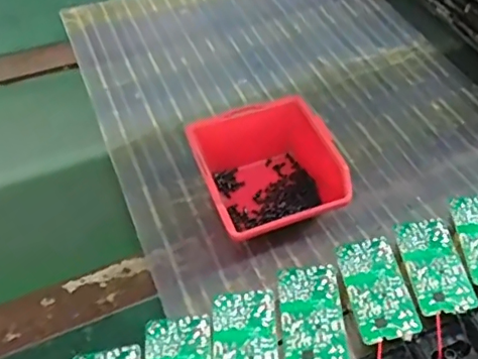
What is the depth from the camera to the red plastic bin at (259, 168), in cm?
51.0
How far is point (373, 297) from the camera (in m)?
0.382
